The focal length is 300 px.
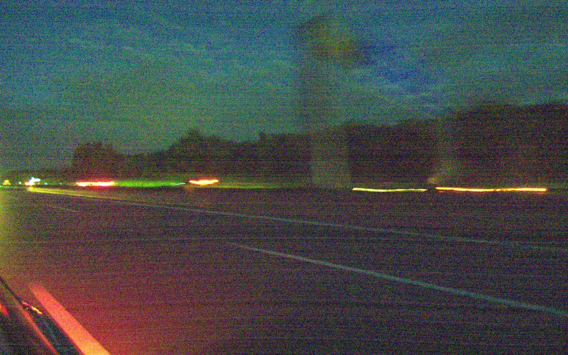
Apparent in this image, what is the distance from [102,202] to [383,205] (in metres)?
20.0

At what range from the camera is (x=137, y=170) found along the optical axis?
7929 centimetres

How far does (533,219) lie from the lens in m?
7.02

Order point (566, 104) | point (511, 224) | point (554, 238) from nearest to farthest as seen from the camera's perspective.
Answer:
point (554, 238) → point (511, 224) → point (566, 104)

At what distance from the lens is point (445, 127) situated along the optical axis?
28.0 m

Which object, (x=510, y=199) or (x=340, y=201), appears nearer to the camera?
(x=510, y=199)

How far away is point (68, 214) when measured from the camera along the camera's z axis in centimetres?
1383

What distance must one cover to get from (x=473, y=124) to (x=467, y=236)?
3127 centimetres

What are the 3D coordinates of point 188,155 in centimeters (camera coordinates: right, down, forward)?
(-1866, -415, 6017)

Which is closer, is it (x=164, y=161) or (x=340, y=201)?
(x=340, y=201)

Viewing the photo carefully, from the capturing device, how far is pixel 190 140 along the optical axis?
61451mm

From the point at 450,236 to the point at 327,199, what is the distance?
4.40 m

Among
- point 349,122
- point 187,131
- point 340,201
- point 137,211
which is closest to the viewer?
point 340,201

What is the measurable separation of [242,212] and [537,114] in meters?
35.8

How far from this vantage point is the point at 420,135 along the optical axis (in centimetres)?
3143

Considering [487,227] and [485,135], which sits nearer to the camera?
[487,227]

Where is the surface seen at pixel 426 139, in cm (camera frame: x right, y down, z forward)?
(1538, -377, 3082)

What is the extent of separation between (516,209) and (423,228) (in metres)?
2.16

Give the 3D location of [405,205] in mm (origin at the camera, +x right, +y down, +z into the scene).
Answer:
(3832, 863, 8958)

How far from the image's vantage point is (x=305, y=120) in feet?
40.4

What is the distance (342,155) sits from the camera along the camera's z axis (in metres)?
39.3

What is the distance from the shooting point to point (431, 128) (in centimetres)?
3067

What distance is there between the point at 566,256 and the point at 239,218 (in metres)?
8.91
